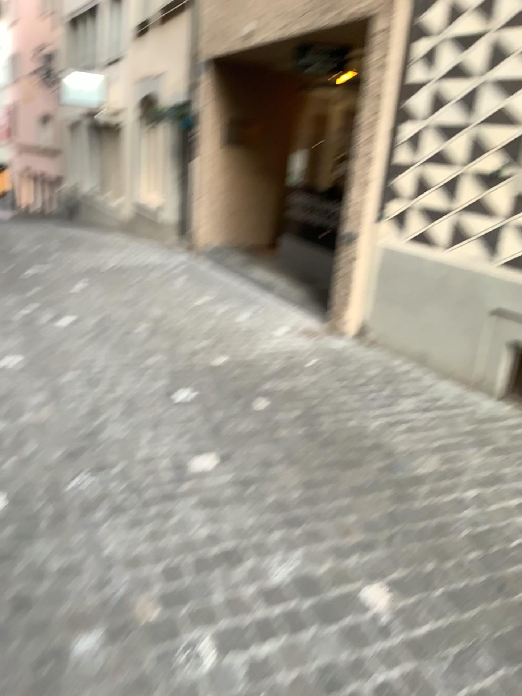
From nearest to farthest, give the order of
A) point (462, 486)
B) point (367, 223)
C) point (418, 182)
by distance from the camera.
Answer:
point (462, 486) → point (418, 182) → point (367, 223)

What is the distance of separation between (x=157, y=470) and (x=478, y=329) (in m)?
2.20

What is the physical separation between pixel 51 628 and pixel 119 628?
19 centimetres

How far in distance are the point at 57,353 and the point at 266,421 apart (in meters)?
1.69

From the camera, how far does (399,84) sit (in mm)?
4055

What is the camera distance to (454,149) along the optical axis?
12.2 feet

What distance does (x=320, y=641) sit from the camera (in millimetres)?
1708

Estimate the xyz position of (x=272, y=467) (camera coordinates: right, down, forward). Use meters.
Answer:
(0.04, 0.56, 2.66)

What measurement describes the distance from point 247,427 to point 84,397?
969 mm

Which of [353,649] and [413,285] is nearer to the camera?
[353,649]

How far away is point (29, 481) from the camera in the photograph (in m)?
2.41

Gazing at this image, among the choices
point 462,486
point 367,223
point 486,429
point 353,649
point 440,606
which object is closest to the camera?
point 353,649

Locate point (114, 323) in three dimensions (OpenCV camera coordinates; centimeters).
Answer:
(-120, -18, 473)

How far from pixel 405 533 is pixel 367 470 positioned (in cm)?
48

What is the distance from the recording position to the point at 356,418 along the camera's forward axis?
10.7 feet

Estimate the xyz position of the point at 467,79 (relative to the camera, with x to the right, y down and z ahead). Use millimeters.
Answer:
(1269, -1650, 3590)

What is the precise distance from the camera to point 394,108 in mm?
4125

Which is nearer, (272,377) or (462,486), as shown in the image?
(462,486)

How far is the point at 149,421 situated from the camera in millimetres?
3037

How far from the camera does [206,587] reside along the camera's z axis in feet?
6.23

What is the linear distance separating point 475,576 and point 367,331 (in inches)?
107

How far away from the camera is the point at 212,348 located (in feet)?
14.0

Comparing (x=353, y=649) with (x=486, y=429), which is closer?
(x=353, y=649)
